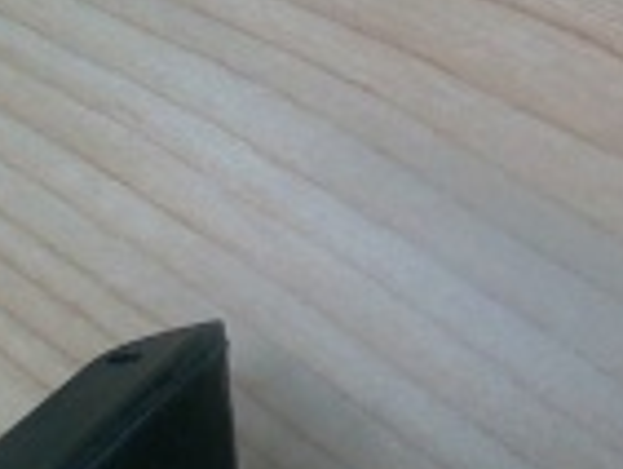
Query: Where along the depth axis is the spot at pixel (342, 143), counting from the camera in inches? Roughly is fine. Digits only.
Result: 5
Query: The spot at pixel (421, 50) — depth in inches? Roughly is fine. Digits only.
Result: 6
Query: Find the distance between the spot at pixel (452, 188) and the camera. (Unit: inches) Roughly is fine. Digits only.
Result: 5
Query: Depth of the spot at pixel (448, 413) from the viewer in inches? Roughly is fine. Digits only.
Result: 4
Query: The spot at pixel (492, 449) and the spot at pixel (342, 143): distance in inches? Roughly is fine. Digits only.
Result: 2
